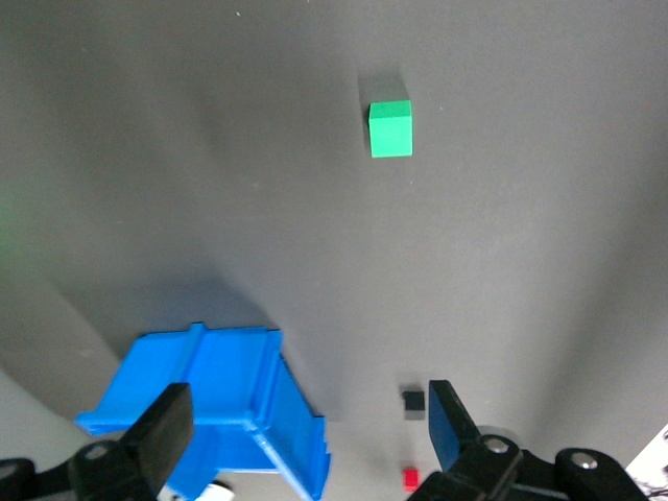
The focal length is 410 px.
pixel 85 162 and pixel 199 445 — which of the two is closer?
pixel 85 162

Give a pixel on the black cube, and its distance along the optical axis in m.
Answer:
(413, 400), 0.672 m

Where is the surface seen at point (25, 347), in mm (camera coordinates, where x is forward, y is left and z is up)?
(702, 546, -161)

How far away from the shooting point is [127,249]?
51.2cm

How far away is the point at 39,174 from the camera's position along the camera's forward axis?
44.6 centimetres

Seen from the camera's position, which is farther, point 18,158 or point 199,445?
point 199,445

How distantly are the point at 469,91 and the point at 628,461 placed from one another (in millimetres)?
797

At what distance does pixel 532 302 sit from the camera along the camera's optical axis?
1.644 ft

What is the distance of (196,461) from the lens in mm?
698

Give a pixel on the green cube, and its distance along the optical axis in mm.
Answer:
(391, 129), 337 mm

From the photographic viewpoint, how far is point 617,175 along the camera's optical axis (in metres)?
0.379

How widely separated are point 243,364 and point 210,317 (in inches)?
3.53

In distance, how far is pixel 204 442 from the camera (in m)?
0.718

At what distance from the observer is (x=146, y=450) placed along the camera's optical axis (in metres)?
0.117

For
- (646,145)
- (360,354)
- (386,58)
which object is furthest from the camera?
(360,354)

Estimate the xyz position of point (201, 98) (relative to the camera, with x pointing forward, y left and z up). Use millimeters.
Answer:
(369, 124, 144)

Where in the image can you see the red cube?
(411,479)

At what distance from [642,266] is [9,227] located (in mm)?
756

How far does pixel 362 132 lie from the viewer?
0.377m

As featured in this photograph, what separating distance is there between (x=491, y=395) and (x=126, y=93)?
2.115 ft

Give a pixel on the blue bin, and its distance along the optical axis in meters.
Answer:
(209, 402), 0.507 meters
